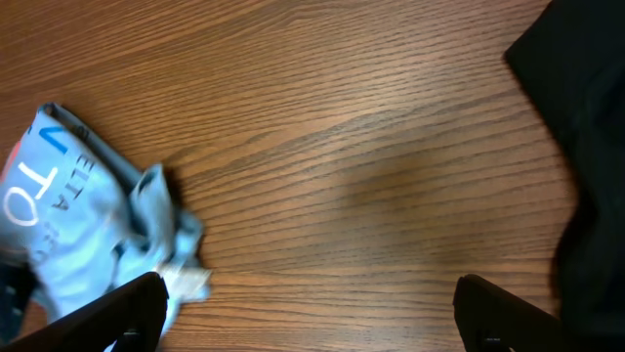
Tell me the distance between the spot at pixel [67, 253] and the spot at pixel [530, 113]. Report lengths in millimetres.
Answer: around 394 millimetres
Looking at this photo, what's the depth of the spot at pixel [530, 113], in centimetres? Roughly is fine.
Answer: around 21 centimetres
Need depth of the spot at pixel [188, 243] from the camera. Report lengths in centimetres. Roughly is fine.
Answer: around 29 centimetres
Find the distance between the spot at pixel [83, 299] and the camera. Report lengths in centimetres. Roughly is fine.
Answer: around 30 centimetres
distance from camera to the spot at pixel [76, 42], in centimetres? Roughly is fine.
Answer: around 30 centimetres
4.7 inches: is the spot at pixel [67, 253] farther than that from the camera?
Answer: yes
